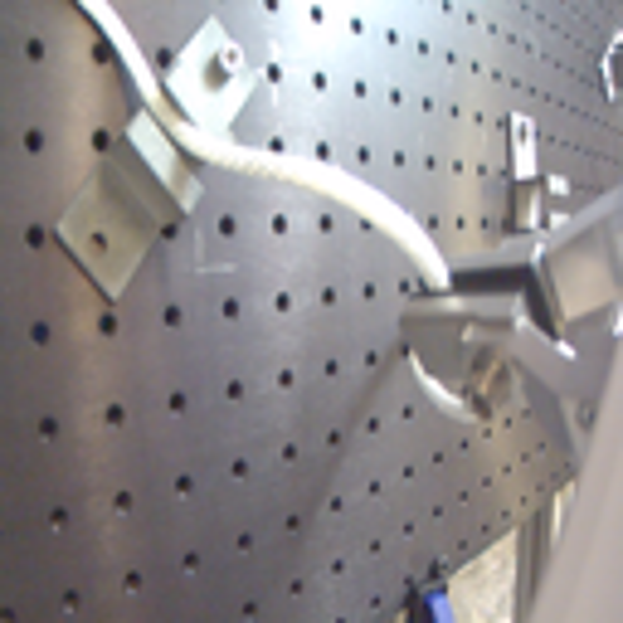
The camera is separated from the surface at (182, 313) by 190 mm.
The camera is separated from the surface at (114, 528) by 174 mm.
The camera is separated from the surface at (172, 479) by 188 mm.
The camera is separated from the surface at (328, 70) by 226 mm.
The camera is separated from the surface at (299, 31) by 217 mm.
The camera is separated from the surface at (197, 484) by 195 mm.
The depth of the surface at (148, 51) is 177 mm.
From the surface at (182, 313) to the surface at (114, 528) it is 67 mm.
